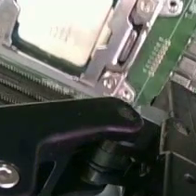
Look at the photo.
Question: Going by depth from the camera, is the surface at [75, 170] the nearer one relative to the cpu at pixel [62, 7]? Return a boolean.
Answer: True

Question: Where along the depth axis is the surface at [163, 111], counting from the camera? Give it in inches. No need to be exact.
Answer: Approx. 5in.

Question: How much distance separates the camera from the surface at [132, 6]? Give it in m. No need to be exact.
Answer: Approx. 0.19m.

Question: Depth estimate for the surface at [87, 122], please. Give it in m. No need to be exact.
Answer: Approx. 0.10m.

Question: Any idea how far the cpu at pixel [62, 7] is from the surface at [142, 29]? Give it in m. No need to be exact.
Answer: Approx. 0.04m.

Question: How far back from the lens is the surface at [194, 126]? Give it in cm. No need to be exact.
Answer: Approx. 13cm.

